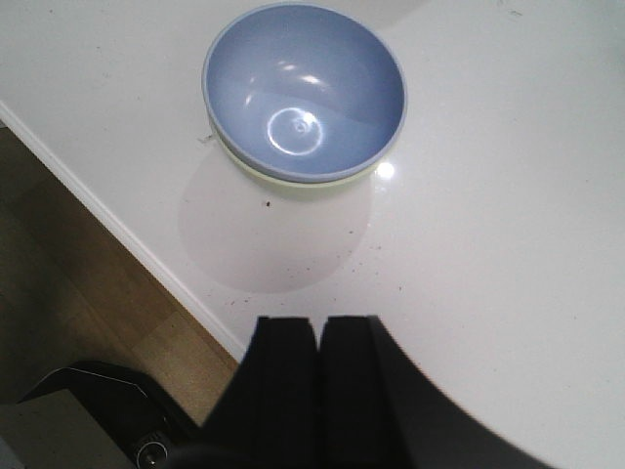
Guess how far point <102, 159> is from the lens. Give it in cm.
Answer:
The camera is 36.6 cm from point <102, 159>.
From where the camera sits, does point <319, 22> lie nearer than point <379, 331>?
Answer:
No.
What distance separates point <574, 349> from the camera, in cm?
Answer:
Approximately 32.8 cm.
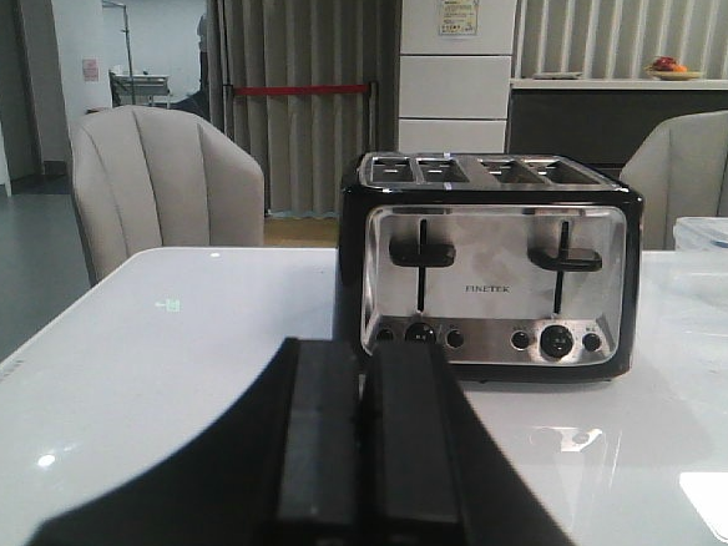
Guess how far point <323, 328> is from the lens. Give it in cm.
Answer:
The camera is 65.7 cm from point <323, 328>.
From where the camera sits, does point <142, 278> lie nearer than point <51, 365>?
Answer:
No.
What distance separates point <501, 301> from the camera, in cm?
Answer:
Approximately 51.8 cm.
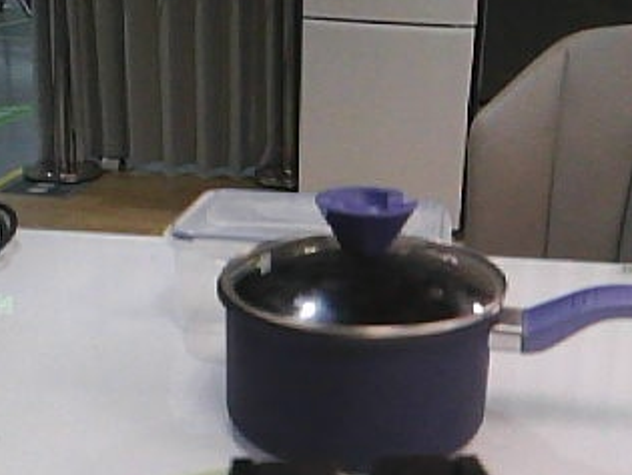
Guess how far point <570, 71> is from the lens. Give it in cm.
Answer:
The camera is 163.1 cm from point <570, 71>.
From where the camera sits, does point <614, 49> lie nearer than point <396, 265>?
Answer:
No.
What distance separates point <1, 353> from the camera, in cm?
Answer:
Approximately 69.9 cm.
